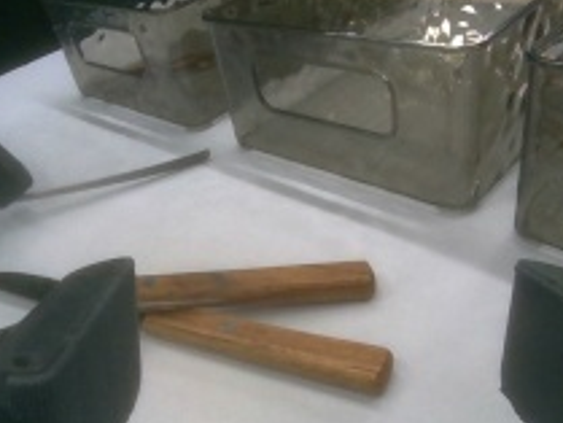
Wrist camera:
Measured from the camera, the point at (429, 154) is 257 millimetres away.
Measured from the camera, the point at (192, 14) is 345 millimetres away.
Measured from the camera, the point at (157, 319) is 230 millimetres away.
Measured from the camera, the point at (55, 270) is 284 millimetres away.
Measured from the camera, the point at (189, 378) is 216 millimetres away.
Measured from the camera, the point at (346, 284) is 226 millimetres away.
